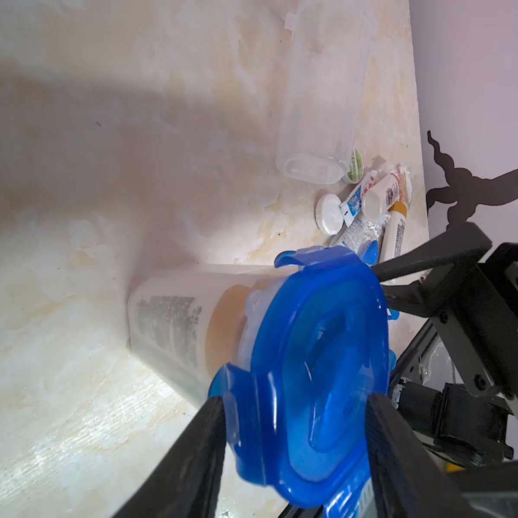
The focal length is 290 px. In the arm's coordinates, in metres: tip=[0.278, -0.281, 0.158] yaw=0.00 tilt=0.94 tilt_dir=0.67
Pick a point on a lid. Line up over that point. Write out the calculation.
Lid: pixel (295, 403)
Where the gripper would land: (293, 412)
Gap right in the picture ≈ 0.000 m
Gap up in the picture ≈ 0.002 m
Picture right, in the arm's axes = (cos(yaw), sin(yaw)) = (cos(0.00), sin(0.00)) = (1.000, 0.000)
Picture up, in the arm's axes = (-sin(yaw), cos(yaw)) = (0.000, 1.000)
Move = gap right × picture right + gap up × picture up = 0.000 × (1.000, 0.000) + 0.002 × (0.000, 1.000) = (0.000, 0.002) m
Goal = tip + move = (0.278, -0.281) + (0.000, 0.002) = (0.278, -0.279) m
Length of the move = √(0.000² + 0.002²) = 0.002 m
Lined up before moving (within 0.02 m)? 0.002 < 0.02, so yes
